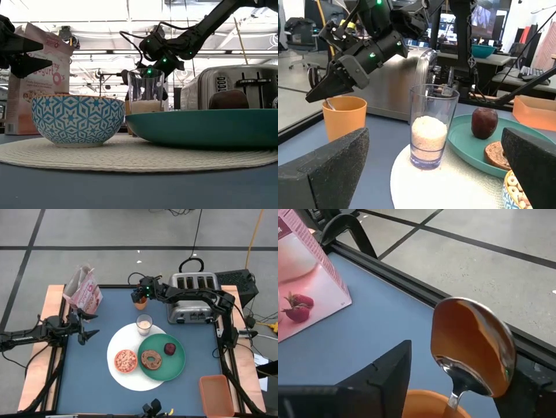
**How far off is the spoon seen at (473, 345) from the point at (278, 313)?**
27.6 cm

**what depth is the cup seen at (432, 405) at**
10.0 cm

**Say whether the spoon seen at (473, 345) is located less than 3.8 cm from the camera that shot this. (yes/no)**
no

